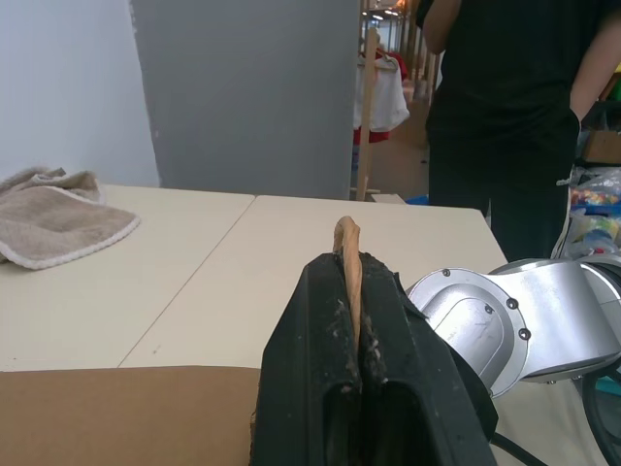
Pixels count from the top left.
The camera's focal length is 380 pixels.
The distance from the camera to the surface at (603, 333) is 184 millimetres.
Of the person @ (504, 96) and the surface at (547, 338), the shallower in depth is the surface at (547, 338).
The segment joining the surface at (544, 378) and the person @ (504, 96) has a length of 846 millimetres.
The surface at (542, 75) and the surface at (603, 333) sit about 866 millimetres from each other.
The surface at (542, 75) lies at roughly 849 millimetres from the camera.
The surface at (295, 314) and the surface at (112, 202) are 658 millimetres apart.
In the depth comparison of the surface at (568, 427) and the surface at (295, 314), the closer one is the surface at (295, 314).
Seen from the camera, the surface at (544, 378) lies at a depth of 190 millimetres.
